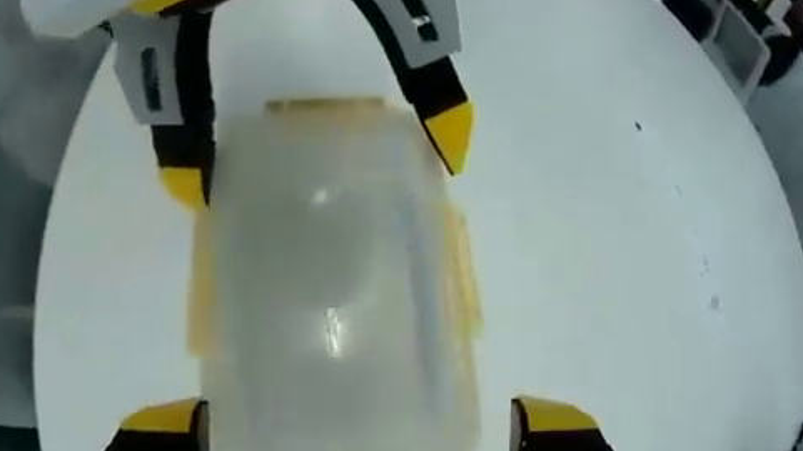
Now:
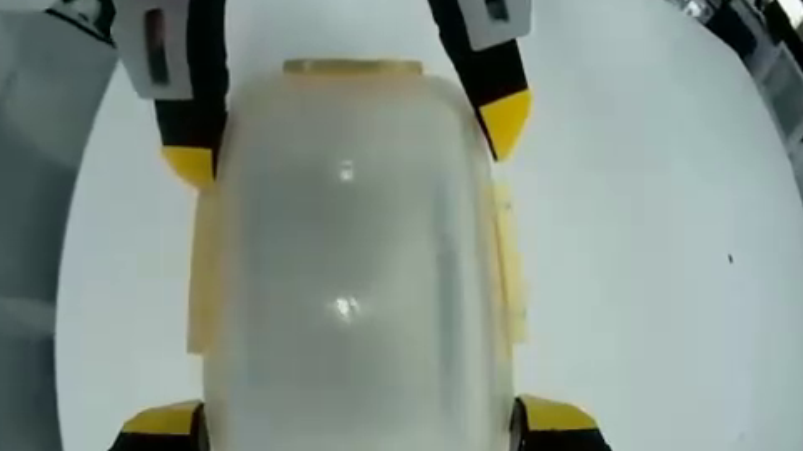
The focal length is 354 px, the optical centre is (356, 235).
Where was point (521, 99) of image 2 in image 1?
moved
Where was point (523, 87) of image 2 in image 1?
moved
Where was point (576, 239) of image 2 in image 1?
hidden
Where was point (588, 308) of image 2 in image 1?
hidden
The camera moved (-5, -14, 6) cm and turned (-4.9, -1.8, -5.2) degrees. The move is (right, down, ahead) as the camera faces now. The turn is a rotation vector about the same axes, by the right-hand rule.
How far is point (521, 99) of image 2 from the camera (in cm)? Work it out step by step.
Same point in image 1: it moved, so can't triangulate
Depth by eye ≈ 10.4 cm
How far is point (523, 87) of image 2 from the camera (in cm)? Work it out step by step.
Same point in image 1: it moved, so can't triangulate
Depth by eye ≈ 9.9 cm
